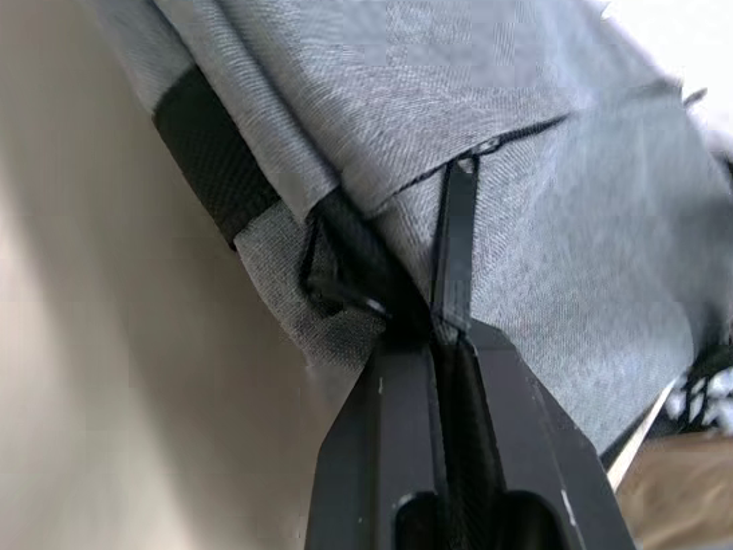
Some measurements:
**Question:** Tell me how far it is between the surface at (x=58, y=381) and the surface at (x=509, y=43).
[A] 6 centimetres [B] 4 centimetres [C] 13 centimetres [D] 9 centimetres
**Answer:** [C]

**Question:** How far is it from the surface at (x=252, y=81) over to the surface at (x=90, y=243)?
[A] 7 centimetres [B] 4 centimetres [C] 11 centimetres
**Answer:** [A]

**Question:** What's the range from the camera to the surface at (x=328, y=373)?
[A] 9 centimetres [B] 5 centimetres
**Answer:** [A]

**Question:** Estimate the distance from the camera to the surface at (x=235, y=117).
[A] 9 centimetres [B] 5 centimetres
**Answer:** [A]

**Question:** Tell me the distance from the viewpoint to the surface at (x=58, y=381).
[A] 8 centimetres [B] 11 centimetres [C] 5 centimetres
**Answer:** [B]

